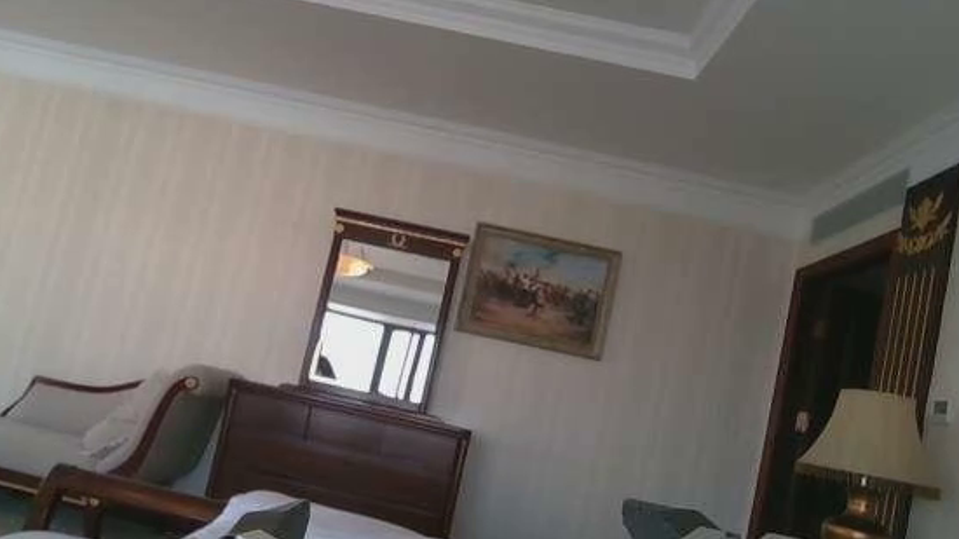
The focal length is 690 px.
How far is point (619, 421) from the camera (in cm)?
368.8
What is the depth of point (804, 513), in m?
3.442
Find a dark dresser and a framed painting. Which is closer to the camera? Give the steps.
Dark dresser: pixel (379, 461), depth ≈ 321.0 cm
Framed painting: pixel (537, 290), depth ≈ 374.8 cm
Depths: 321.0 < 374.8
Closer to the camera: dark dresser
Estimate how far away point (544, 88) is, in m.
3.192
